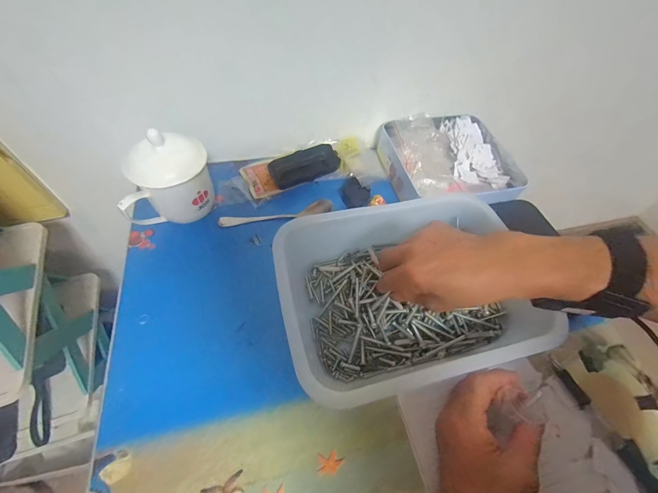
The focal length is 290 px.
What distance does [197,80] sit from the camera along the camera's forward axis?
66.5cm

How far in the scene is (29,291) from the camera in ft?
1.246

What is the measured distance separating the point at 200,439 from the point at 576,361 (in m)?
0.431

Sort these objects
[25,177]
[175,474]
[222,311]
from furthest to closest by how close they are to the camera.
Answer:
1. [25,177]
2. [222,311]
3. [175,474]

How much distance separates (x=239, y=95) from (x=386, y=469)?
0.785 meters

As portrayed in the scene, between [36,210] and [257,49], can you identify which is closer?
[36,210]

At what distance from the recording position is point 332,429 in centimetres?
29.6

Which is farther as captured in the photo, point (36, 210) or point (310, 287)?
point (36, 210)

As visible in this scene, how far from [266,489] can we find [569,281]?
320mm

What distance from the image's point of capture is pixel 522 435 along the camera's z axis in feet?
0.803

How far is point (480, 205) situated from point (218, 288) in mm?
357

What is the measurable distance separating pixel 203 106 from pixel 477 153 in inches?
23.57

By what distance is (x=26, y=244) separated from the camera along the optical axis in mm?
416

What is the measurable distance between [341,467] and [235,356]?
155 mm

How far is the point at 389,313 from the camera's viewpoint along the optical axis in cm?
35.8

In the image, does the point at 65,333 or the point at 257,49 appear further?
the point at 257,49

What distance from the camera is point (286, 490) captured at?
268 mm

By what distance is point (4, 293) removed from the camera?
0.345m

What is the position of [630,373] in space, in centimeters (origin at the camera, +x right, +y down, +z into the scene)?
(35.3, 14.9, 34.4)

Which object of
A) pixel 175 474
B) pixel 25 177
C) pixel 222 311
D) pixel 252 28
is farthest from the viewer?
pixel 252 28

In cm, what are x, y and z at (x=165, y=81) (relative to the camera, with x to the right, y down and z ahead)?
(-34.6, -35.0, 62.1)

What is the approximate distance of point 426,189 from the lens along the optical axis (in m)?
0.464

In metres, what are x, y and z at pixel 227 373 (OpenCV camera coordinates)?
(-0.112, 0.139, 0.322)
